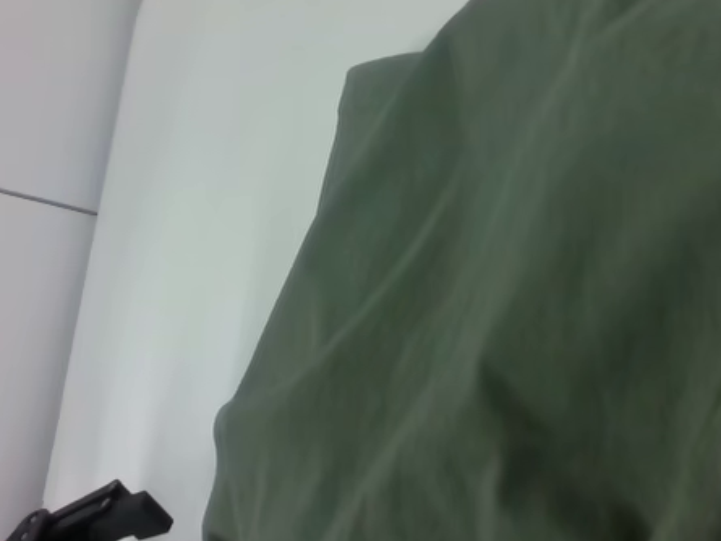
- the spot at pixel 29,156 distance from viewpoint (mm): 880
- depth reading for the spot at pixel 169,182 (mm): 683
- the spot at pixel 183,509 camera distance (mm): 515
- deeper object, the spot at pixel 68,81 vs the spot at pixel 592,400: spot at pixel 68,81
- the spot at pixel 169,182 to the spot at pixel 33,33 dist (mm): 302
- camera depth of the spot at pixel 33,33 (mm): 888
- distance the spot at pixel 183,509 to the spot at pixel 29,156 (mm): 476
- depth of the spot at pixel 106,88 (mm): 917
